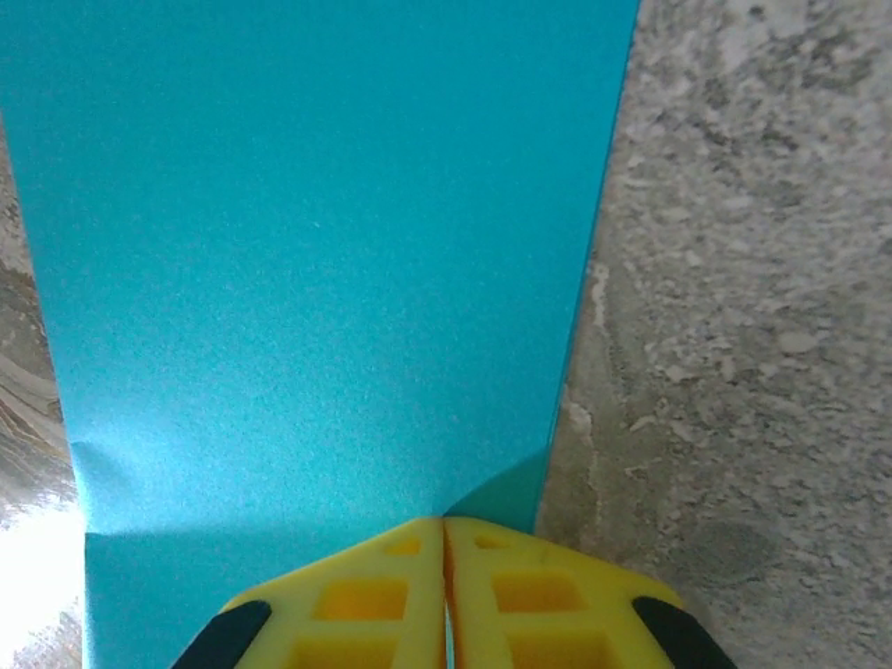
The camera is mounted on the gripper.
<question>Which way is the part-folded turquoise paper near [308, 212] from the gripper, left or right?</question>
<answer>left</answer>
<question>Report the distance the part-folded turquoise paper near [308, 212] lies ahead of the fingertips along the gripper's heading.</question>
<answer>11 mm</answer>
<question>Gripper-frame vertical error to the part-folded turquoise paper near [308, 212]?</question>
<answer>up by 54 mm</answer>
